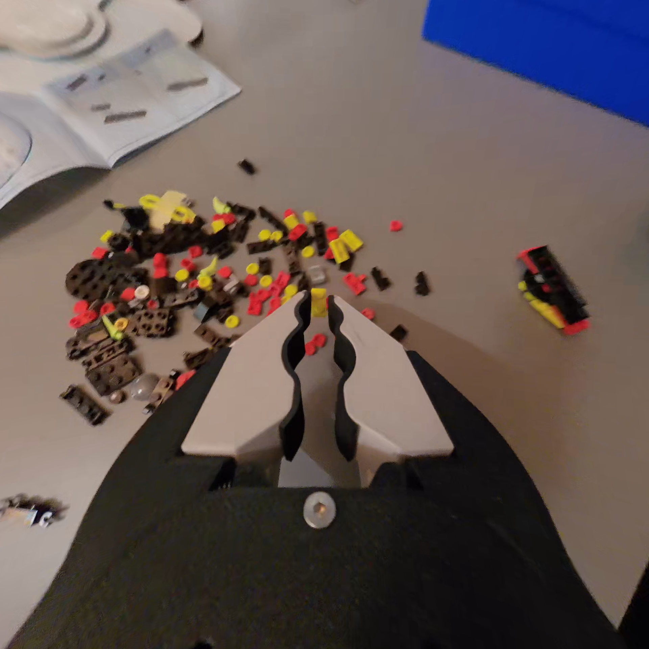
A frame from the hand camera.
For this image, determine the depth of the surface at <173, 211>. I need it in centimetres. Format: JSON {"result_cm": 20.2}
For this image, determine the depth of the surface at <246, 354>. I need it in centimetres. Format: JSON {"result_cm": 9.3}
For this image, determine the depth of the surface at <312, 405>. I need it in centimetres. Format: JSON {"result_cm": 16.8}
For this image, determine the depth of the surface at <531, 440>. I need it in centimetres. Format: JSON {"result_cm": 16.8}
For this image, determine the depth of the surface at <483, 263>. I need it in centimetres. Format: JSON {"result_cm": 20.7}
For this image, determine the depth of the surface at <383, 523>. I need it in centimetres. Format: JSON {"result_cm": 4.9}
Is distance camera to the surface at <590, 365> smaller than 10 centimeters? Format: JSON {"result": false}
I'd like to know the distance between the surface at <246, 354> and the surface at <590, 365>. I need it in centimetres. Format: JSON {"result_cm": 22.8}
